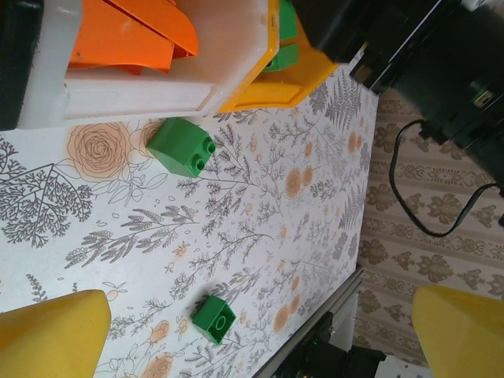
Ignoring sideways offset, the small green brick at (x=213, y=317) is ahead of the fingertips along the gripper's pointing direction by 131 millimetres.
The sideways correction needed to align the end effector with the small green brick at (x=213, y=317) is 40 millimetres left.
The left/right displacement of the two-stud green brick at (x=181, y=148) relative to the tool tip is 54 millimetres left.
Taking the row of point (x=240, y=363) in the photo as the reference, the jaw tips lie above it.
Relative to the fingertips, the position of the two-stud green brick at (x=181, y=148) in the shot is higher.
